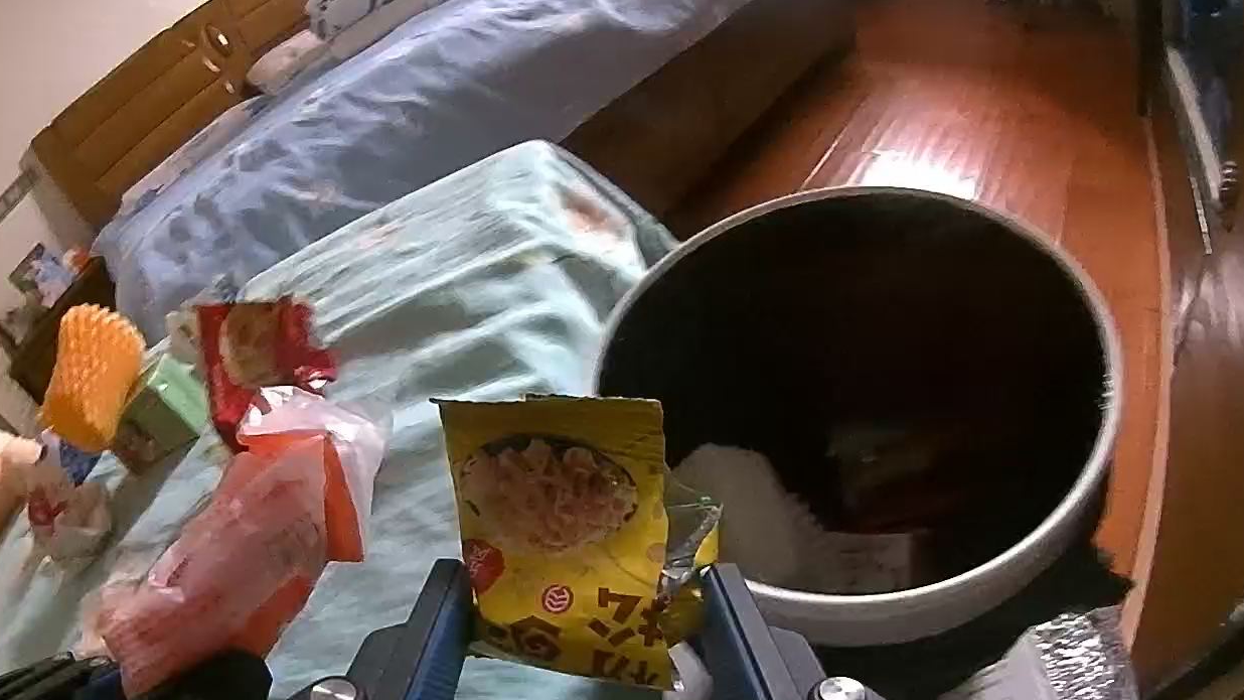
**Looking at the picture, what's the actual width of the yellow snack bag at 558,481? Answer in a sentence.**
Width-wise, the yellow snack bag at 558,481 comes in at 3.9 cm.

**What is the true 3D distance from the round trash bin at 905,340 to the yellow snack bag at 558,481? Answer in a sentence.**
The direct distance between the round trash bin at 905,340 and the yellow snack bag at 558,481 works out to 23.2 cm.

**Which is the far one, the round trash bin or the yellow snack bag at 558,481? Answer in a sentence.**
Between the round trash bin and the yellow snack bag at 558,481, the object deeper in the scene is the round trash bin.

